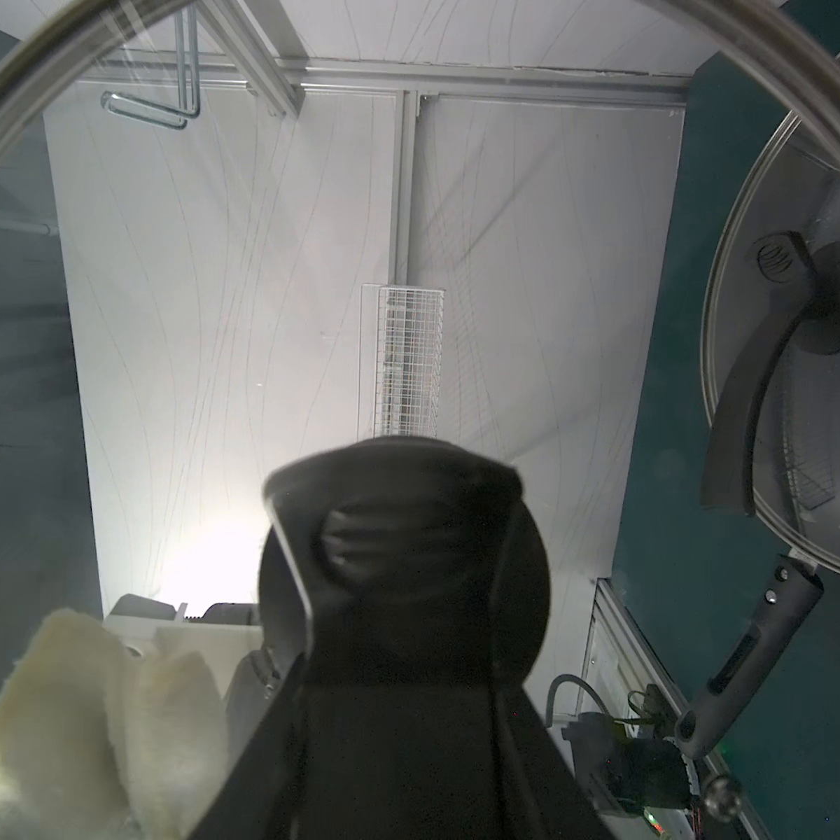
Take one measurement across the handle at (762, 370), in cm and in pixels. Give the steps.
True span ~ 15.6 cm
Edges: (731, 509), (795, 232)
Apparent span = sqrt((795 - 731)**2 + (509 - 232)**2) = 284 px
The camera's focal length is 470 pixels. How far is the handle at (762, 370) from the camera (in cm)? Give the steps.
Depth = focal length * true span / apparent span = 470 * 15.6 / 284 = 25.8 cm
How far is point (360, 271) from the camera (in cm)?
75.1
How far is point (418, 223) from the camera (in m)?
0.735
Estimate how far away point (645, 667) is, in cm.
66.9
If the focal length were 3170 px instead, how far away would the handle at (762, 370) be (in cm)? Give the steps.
Depth = focal length * true span / apparent span = 3170 * 15.6 / 284 = 174.1 cm
